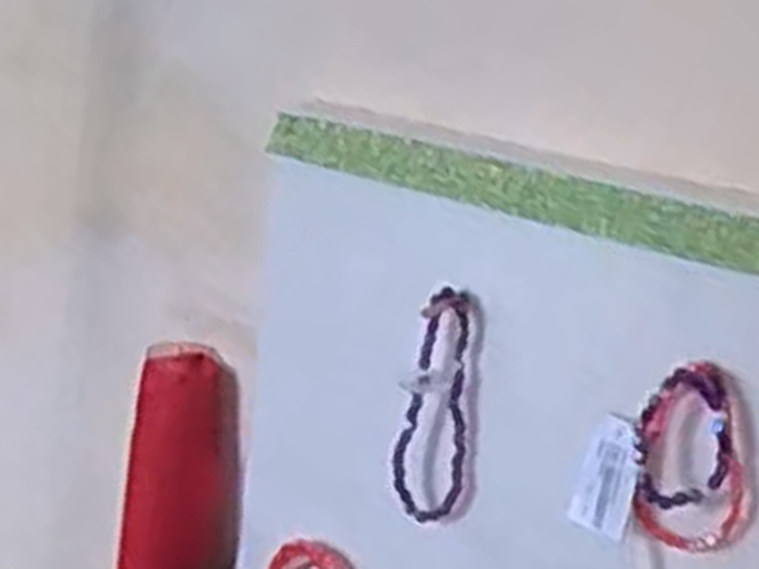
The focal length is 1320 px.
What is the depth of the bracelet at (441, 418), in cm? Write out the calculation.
Edges: (444, 285), (431, 525)
Real size ≈ 12.6 cm
Size in pixels = √((444 − 431)² + (525 − 285)²) = 240 px
Depth = focal length × real size ÷ size in pixels = 1320 × 12.6 ÷ 240 = 69.3 cm
